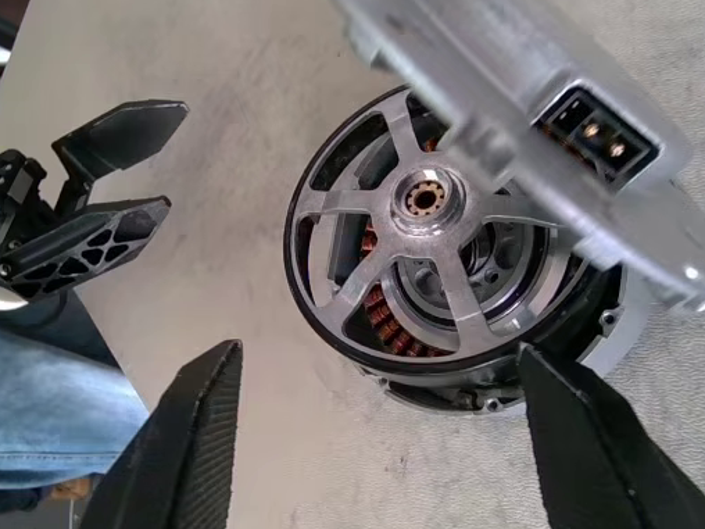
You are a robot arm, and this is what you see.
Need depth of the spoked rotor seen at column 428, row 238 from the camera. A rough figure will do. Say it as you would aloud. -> One hundred forty-seven millimetres.
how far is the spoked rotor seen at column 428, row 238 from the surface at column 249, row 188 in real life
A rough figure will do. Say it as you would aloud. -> One hundred fifty-five millimetres.
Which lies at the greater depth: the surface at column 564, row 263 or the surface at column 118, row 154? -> The surface at column 118, row 154.
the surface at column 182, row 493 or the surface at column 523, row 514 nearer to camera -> The surface at column 182, row 493.
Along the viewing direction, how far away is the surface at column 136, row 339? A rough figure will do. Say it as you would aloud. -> Three hundred twelve millimetres.
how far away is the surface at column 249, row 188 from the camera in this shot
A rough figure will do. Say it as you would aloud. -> Two hundred eighty millimetres.
